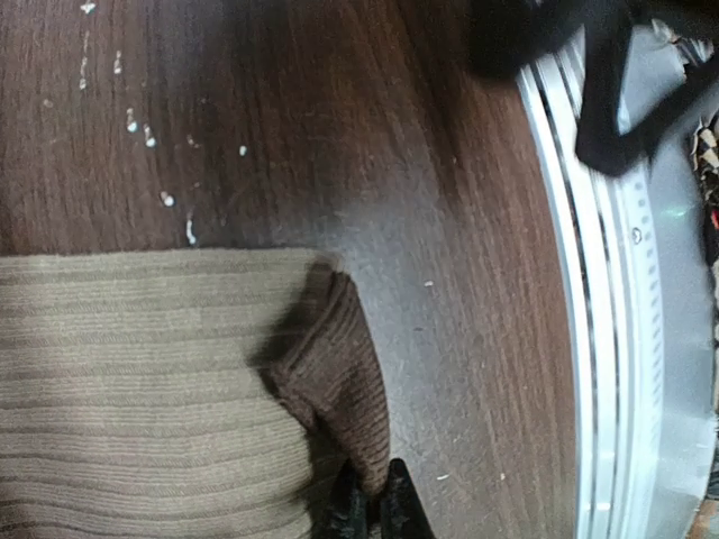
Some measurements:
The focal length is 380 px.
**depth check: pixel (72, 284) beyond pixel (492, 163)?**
no

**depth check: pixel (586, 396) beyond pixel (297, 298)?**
yes

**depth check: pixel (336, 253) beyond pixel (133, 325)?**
yes

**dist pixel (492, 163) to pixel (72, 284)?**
roughly 0.133 m

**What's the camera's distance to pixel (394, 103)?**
roughly 0.107 m

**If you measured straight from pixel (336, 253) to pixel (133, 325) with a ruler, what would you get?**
roughly 0.052 m

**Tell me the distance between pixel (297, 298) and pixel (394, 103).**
roughly 0.066 m

